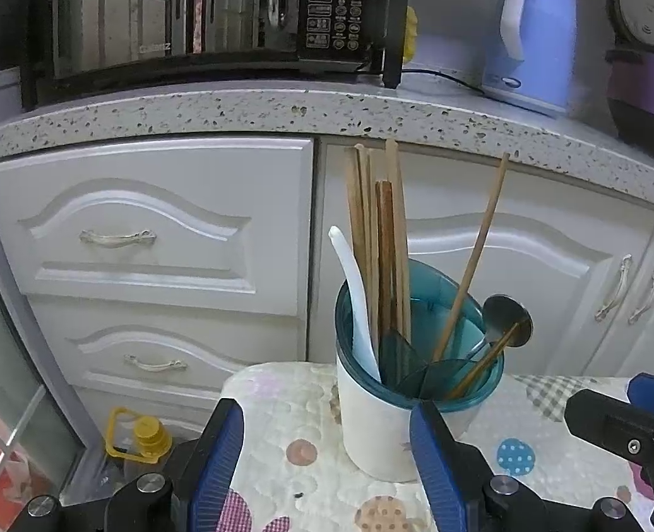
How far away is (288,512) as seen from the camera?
9.74 inches

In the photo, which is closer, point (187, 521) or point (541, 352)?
point (187, 521)

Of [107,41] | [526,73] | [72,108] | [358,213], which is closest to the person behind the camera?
[358,213]

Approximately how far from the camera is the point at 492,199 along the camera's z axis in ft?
0.867

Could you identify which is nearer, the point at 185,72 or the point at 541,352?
the point at 185,72

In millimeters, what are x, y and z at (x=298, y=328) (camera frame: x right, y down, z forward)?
(-36, 76, 475)

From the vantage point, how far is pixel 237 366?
1.706 feet

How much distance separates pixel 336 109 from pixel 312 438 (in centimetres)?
29.0

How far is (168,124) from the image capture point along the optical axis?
0.341m

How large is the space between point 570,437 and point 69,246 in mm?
621

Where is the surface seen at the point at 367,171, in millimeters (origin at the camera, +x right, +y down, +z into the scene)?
(28, -67, 267)

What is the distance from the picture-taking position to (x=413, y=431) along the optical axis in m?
0.110

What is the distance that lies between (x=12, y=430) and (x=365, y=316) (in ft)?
2.183

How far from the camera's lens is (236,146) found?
35.2cm

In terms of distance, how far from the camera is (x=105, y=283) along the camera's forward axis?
1.455ft

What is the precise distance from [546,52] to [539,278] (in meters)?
0.367

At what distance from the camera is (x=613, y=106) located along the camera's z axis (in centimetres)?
54.8

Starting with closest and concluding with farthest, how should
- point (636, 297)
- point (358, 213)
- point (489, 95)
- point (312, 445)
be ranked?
point (358, 213) < point (312, 445) < point (636, 297) < point (489, 95)

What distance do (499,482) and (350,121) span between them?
320 mm

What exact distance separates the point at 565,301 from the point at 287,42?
467 millimetres

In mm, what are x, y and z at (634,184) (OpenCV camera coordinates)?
(342, -105, 330)

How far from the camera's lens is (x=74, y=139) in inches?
13.64
